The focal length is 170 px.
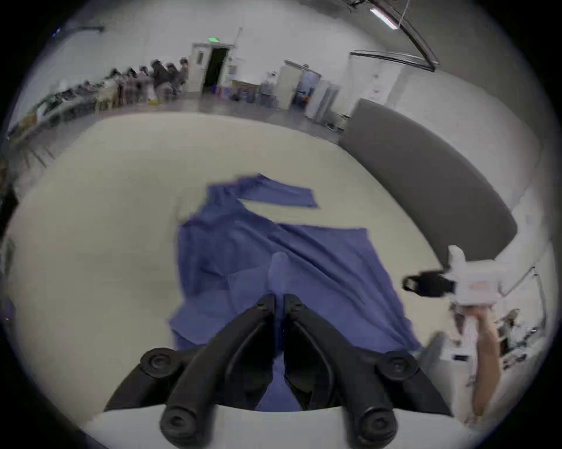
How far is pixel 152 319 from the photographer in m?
0.170

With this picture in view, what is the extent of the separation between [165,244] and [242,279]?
15.8 centimetres

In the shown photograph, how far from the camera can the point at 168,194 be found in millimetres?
337

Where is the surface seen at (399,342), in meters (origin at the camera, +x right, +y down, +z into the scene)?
(0.284, 0.283, 0.265)

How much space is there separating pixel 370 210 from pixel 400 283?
0.335 m

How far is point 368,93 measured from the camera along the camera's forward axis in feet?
18.763

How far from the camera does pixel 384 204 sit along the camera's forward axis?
2.482 ft

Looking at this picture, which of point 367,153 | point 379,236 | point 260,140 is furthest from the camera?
point 367,153

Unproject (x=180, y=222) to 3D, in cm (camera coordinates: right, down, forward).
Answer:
(-20.6, -0.7, 30.3)

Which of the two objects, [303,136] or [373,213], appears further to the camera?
[303,136]

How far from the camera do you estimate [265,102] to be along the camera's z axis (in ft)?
16.289

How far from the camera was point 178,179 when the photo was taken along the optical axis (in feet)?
1.260

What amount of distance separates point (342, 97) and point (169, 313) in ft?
29.174

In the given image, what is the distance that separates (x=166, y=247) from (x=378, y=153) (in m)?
1.256

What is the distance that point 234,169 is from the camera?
497 mm

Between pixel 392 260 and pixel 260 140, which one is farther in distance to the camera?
pixel 260 140

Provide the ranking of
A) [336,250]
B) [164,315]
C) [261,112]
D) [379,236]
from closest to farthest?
[164,315] → [336,250] → [379,236] → [261,112]

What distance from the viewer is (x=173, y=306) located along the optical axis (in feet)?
0.651

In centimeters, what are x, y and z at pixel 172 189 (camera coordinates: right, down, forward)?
(-27.0, -8.9, 35.2)

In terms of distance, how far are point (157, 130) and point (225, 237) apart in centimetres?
70.2

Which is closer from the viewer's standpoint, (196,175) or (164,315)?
(164,315)

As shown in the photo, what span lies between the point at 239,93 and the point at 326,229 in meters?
6.448

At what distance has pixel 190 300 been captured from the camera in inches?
8.54
